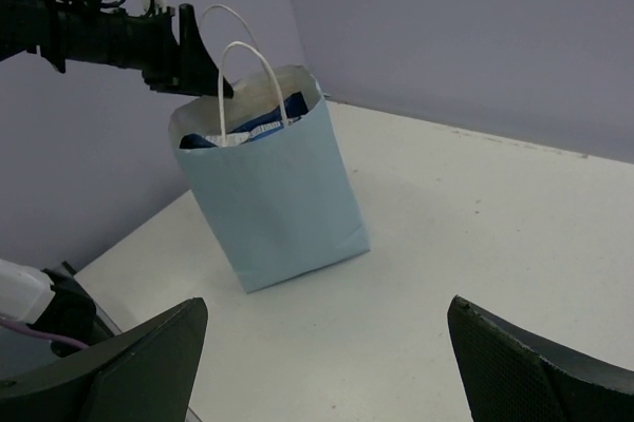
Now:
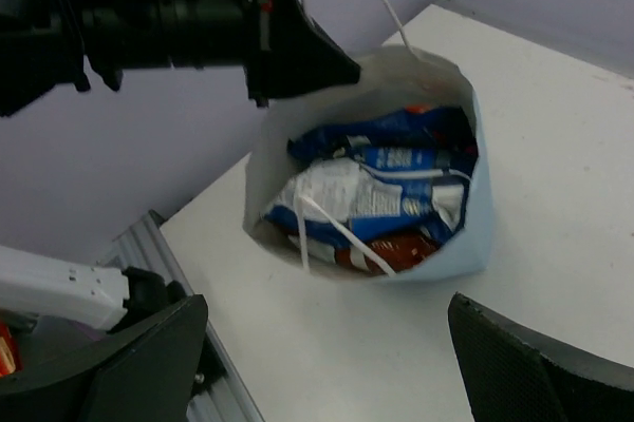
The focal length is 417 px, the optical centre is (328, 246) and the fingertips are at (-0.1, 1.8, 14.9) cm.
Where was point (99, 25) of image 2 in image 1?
[69, 20]
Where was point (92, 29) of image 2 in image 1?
[64, 21]
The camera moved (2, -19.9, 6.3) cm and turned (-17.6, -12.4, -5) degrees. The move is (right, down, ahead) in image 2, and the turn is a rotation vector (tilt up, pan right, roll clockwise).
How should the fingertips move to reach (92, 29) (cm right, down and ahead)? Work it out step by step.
Match in image 1: (64, 21)
Lens distortion: small
With the camera's turn undone = (64, 21) rotated by (17.6, 12.4, 5) degrees = (157, -166)
Parallax in y = -166 - 29 = -195 px
Pixels from centre = -166 - 246 = -412 px
Depth = (focal length · move down - pixels from centre · move ahead) / parallax = (417 · (-19.9) - (-412) · 6.3) / (-195) = (-8298.3 - (-2595.6)) / (-195) = -5702.7 / (-195) = 29.2 cm
Right of the camera ≈ -16.8 cm
Down from the camera ≈ -15.5 cm
Offset = (right, down, depth) - fingertips = (-16.8, -15.5, 29.2) - (-0.1, 1.8, 14.9) = (-16.7, -17.3, 14.3) cm
Would closing now pinch that exact spot? no
